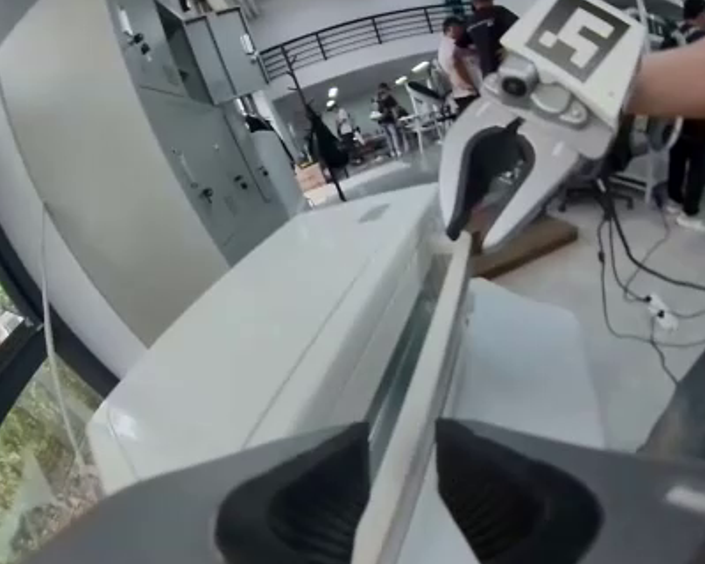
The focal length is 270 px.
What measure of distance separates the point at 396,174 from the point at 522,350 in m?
3.70

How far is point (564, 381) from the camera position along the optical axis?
27.9 centimetres

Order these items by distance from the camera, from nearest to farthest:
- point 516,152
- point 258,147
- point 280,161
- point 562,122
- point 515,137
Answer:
point 562,122 < point 515,137 < point 516,152 < point 258,147 < point 280,161

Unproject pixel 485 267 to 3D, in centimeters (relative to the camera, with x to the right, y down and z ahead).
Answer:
(79.4, -9.1, 148.5)

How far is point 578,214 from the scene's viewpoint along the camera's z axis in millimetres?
1660

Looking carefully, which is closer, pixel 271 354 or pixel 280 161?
pixel 271 354

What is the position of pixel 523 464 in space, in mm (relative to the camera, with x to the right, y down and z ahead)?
(48, 54, 59)

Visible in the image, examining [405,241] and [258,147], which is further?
[258,147]

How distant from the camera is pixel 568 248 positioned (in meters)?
1.42

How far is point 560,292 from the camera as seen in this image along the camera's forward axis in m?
1.18

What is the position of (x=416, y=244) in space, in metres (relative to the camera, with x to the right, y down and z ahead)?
(0.054, -0.032, 0.223)

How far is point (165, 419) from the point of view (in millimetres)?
143

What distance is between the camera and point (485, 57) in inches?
62.03

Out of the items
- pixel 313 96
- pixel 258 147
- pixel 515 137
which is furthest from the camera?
pixel 313 96

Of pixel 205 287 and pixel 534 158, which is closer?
pixel 534 158

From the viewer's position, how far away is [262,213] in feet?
3.46

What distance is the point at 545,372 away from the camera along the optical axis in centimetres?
30.4

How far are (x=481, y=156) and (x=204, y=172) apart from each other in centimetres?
73.6

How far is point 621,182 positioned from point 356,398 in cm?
327.5

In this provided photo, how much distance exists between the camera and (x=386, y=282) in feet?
0.59

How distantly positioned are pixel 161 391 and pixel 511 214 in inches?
10.94

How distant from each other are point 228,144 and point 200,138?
244 mm

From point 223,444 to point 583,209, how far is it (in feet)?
8.59
